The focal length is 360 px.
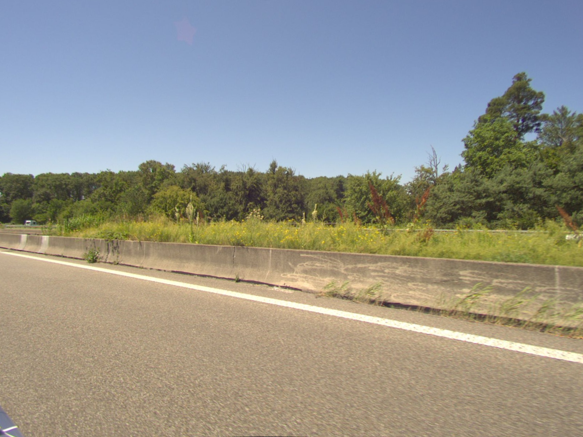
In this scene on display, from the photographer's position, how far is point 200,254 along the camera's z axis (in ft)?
30.8

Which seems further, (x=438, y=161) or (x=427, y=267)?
(x=438, y=161)

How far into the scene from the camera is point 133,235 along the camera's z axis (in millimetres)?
11789

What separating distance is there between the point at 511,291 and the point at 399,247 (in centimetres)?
184

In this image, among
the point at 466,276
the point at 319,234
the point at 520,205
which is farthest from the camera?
the point at 520,205

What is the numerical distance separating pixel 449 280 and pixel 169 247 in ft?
24.1

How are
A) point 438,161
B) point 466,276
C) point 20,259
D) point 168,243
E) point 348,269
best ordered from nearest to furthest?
point 466,276 < point 348,269 < point 168,243 < point 20,259 < point 438,161

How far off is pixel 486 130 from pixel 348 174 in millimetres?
22530

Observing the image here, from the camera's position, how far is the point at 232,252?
869cm

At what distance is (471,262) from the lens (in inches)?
226

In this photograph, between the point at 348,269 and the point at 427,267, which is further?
the point at 348,269

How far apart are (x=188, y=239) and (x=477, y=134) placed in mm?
43868

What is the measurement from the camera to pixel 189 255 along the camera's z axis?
9.67 meters

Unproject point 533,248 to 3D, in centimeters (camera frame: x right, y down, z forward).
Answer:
(366, 44, 576)

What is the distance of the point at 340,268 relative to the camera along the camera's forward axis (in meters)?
6.96

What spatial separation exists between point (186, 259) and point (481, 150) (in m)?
46.6

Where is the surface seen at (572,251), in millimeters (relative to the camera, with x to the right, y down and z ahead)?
(4191, 479, 5734)

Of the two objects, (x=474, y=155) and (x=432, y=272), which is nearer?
(x=432, y=272)

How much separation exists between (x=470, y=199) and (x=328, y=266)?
34647 millimetres

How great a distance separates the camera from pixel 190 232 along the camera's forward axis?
1029 centimetres

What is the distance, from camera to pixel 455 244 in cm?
635

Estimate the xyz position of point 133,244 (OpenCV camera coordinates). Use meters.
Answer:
(-5.04, 0.82, 11.32)

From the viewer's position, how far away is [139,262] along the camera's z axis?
1086 centimetres
